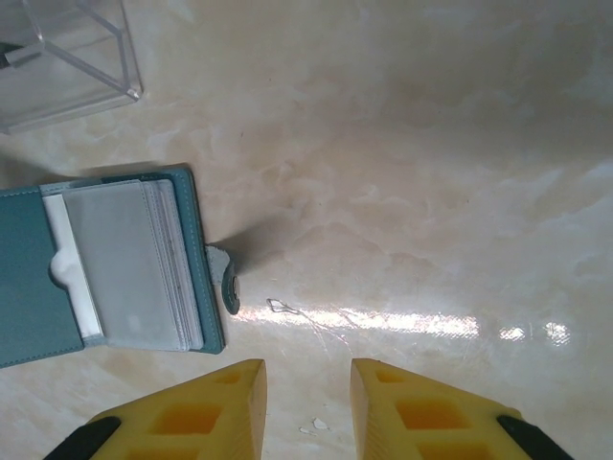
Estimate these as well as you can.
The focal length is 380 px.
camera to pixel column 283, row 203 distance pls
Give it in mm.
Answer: 180mm
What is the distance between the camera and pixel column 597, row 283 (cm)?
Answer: 14.7cm
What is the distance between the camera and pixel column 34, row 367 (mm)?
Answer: 278mm
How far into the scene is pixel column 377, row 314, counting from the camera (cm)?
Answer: 18.0cm
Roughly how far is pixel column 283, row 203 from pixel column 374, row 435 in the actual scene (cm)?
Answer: 12.8cm
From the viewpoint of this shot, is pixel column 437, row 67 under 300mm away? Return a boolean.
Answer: True
